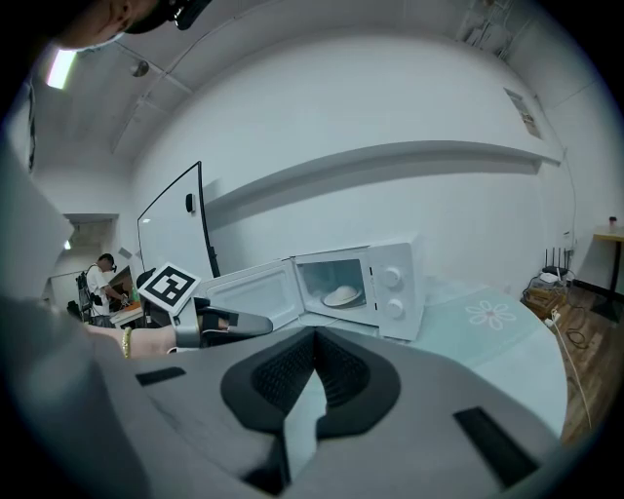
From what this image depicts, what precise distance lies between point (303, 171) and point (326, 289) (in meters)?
0.702

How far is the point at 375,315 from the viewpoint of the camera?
0.383 meters

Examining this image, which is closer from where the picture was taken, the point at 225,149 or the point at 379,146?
the point at 379,146

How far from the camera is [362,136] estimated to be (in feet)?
2.223

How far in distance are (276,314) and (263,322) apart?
359 mm

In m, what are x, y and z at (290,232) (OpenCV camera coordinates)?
(-0.154, -0.110, 0.958)

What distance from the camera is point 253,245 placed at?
101.4 centimetres

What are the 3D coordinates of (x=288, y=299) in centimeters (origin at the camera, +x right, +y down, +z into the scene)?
(-10.2, 20.3, 57.0)

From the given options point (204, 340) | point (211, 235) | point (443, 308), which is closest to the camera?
point (204, 340)

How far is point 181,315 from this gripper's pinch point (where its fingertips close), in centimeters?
15.0

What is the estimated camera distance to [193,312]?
0.139 m

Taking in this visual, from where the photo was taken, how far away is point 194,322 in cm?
13.2

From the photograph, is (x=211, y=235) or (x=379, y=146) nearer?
(x=379, y=146)

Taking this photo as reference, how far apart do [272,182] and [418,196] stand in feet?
3.116

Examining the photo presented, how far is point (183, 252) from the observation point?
819mm

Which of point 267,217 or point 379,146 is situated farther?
point 267,217

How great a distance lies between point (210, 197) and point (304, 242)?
29.66 inches

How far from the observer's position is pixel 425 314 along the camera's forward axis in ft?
1.257

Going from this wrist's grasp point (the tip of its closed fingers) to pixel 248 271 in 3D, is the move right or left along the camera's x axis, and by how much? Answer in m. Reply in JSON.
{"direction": "left", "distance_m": 0.214}

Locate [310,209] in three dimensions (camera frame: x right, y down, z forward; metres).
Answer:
(-0.019, -0.257, 0.923)

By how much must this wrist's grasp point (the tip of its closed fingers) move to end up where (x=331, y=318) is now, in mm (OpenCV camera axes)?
(73, 208, 418)

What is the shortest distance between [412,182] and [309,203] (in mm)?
687

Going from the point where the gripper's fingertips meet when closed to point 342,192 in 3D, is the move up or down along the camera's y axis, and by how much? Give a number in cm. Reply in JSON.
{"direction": "up", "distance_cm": 40.9}

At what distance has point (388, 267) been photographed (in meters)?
0.307

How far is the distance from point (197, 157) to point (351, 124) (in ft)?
3.885

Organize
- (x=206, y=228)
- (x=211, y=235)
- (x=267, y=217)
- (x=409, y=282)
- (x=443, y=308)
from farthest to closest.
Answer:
(x=211, y=235) > (x=267, y=217) > (x=206, y=228) > (x=443, y=308) > (x=409, y=282)

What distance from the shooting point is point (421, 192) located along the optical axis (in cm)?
78.9
